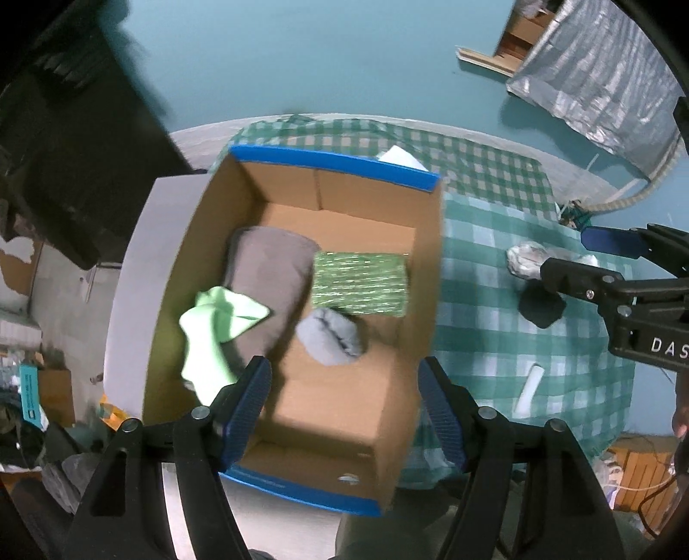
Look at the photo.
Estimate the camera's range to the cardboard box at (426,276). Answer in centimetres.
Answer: 22.9 centimetres
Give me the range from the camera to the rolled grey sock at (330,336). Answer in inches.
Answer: 10.0 inches
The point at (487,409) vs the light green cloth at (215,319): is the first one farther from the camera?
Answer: no
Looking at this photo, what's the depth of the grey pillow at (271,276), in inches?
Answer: 10.9 inches
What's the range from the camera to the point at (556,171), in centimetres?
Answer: 78.9 centimetres
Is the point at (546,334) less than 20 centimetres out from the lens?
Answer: no
